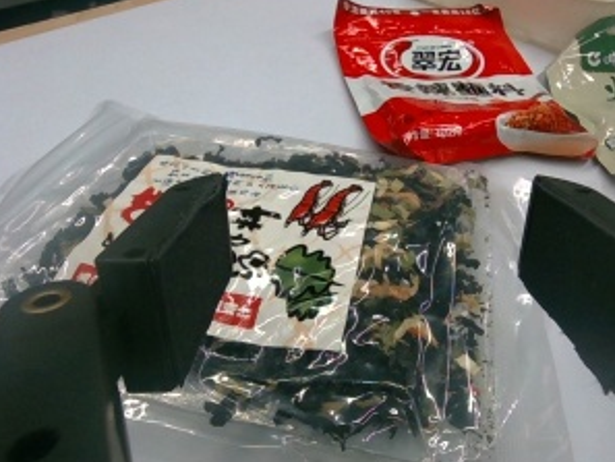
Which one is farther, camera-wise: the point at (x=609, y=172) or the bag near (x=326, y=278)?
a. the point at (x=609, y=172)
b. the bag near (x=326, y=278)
a.
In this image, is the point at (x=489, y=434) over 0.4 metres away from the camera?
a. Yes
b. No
b.
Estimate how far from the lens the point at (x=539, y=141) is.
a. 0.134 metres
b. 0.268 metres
b.
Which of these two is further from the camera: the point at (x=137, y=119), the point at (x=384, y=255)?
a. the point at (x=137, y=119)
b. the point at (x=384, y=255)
a.
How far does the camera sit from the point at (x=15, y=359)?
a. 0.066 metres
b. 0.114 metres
a.
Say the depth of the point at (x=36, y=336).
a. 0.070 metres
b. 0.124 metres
a.
